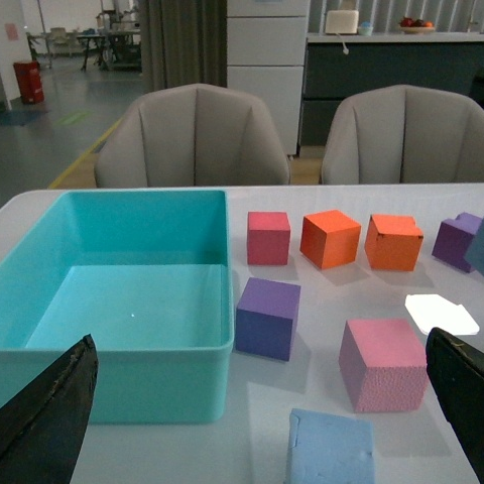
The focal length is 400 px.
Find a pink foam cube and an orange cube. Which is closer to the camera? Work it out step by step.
Pink foam cube: at (382, 360), depth ≈ 34.2 cm
Orange cube: at (329, 234), depth ≈ 54.5 cm
Depths: 34.2 < 54.5
Closer: pink foam cube
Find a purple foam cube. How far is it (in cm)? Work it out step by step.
Location: (268, 305)
Edges: (260, 355), (272, 281)
Apparent size = √((272 − 260)² + (355 − 281)²) = 75 px
Physical size ≈ 7.9 cm
Distance = focal length × physical size / apparent size = 400 × 7.9 / 75 = 42.1 cm
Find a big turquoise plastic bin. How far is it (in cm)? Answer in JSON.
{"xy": [127, 267], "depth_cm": 58.4}
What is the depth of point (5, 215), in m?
0.75
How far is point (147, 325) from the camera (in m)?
0.48
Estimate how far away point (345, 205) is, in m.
0.77
